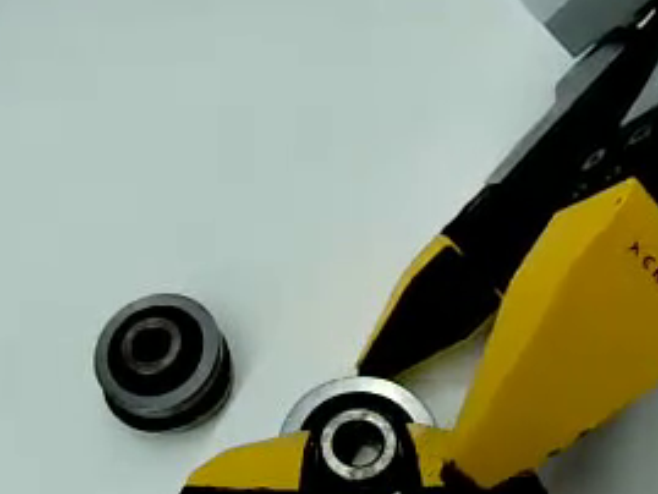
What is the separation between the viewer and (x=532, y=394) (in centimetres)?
6.9

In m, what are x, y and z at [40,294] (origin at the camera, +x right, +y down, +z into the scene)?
(-0.118, 0.022, 0.189)

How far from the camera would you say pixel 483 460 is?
74 mm

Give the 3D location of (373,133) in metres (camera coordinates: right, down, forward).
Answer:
(0.020, -0.052, 0.234)

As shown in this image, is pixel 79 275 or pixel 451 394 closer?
pixel 451 394

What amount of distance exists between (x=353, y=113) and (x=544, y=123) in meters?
0.11

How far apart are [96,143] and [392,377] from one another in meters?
0.19

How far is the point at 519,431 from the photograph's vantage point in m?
0.07

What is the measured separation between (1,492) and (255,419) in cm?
9.5

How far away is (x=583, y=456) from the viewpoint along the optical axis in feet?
0.44

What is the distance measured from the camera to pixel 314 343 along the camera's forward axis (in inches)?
6.66

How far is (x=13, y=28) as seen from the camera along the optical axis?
382mm

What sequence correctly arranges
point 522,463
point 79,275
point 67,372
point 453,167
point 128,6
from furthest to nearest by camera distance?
point 128,6 > point 453,167 > point 79,275 > point 67,372 > point 522,463

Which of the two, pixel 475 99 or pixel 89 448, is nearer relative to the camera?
pixel 89 448

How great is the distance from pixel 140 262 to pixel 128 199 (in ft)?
0.13

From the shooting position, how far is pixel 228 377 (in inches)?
6.23

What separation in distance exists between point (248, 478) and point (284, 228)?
0.12 m

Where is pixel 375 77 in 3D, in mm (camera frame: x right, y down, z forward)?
(25, -91, 266)

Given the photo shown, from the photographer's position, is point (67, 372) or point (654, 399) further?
point (67, 372)

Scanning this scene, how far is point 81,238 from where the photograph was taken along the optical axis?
8.15 inches

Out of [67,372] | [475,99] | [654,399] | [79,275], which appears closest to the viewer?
[654,399]

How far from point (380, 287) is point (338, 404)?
0.06 metres

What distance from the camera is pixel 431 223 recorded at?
19.7cm
